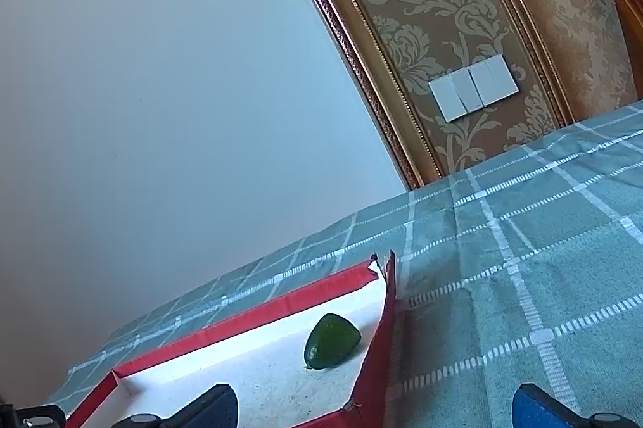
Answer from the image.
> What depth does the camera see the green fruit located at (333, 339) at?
About 30.9 cm from the camera.
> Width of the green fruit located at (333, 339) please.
That'd be about 2.9 cm.
